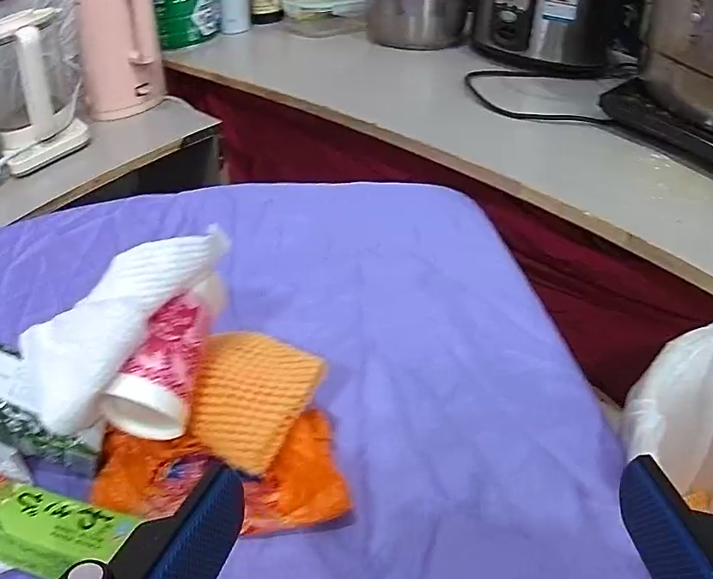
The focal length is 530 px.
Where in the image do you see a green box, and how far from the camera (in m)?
[32,519], 0.222 m

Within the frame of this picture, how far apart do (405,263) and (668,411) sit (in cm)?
24.5

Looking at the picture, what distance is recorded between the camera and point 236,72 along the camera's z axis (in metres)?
0.747

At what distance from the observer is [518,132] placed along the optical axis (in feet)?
1.834

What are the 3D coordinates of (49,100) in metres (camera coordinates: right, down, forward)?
(-0.445, -0.270, 0.629)

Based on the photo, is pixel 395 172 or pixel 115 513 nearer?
pixel 115 513

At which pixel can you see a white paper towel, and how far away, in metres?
(118, 326), 0.230 metres

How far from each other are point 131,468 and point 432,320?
0.230 metres

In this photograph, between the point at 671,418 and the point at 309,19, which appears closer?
the point at 671,418

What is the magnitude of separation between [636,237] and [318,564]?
0.362 metres

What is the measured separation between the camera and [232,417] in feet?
0.867

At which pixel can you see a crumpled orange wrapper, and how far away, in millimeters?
(298, 484), 267 millimeters

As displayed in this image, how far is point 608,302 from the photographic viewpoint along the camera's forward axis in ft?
1.649

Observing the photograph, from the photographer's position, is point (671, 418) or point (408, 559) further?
point (671, 418)

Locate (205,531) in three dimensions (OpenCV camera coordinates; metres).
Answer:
(-0.030, 0.045, 0.091)

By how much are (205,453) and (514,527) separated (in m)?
0.177

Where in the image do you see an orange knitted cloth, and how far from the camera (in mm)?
[255, 394], 270 mm

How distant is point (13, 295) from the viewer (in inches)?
15.69

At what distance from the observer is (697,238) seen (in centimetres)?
41.1

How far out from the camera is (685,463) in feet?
1.323

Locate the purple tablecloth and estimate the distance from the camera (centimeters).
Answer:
(427, 360), 35.3 centimeters

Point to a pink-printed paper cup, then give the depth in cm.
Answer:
(161, 368), 25.1 cm

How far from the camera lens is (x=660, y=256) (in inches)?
15.76
